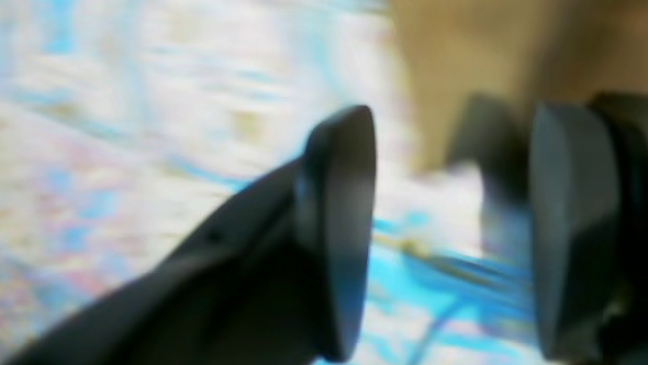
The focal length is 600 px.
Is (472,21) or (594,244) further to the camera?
(472,21)

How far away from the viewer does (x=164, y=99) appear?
0.254 metres

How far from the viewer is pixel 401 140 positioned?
0.620 feet

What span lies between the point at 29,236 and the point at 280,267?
0.306 meters

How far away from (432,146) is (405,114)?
0.042 feet

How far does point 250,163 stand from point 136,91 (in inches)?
2.43

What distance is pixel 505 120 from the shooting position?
0.538 ft

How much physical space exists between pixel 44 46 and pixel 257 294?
24.5 cm

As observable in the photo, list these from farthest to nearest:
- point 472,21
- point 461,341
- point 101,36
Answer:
point 101,36 → point 461,341 → point 472,21

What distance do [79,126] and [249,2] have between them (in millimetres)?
123

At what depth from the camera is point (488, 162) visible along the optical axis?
172 millimetres

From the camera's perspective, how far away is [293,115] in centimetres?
21.5

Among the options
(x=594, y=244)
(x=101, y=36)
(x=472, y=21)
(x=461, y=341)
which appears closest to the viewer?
(x=594, y=244)

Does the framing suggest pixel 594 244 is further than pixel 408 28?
No

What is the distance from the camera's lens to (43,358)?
0.069 metres

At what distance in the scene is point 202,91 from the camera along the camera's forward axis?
0.786ft

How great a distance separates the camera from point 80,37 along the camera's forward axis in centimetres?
27.6

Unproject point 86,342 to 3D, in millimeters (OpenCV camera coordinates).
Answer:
(-24, 17, 70)

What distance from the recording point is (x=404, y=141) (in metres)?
0.189

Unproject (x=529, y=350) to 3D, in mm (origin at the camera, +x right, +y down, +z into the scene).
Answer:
(65, 54, 181)

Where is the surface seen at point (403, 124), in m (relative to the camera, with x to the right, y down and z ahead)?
(0.025, -0.018, 0.187)

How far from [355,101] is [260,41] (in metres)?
0.042

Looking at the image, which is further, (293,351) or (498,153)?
(498,153)
